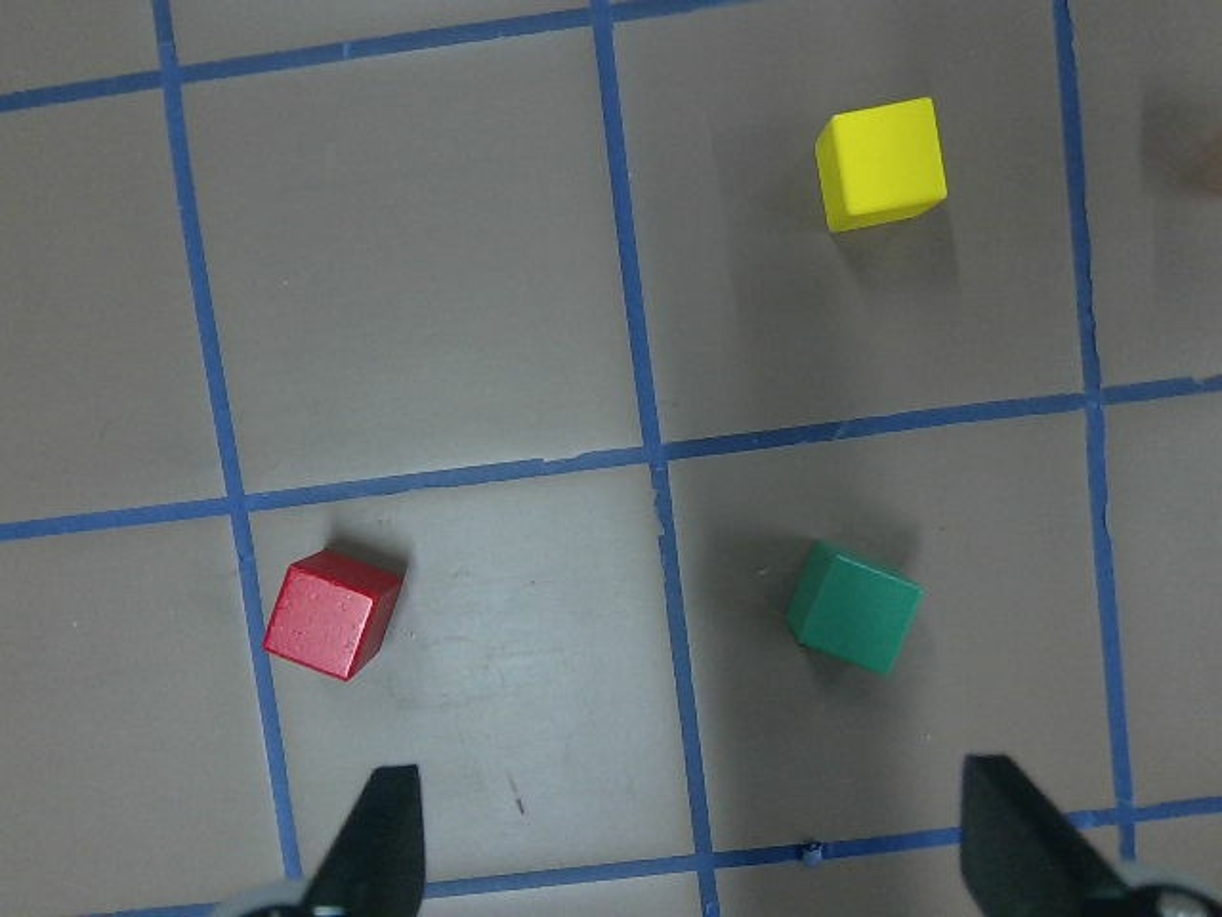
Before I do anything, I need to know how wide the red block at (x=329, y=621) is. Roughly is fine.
The true width of the red block at (x=329, y=621) is 6 centimeters.
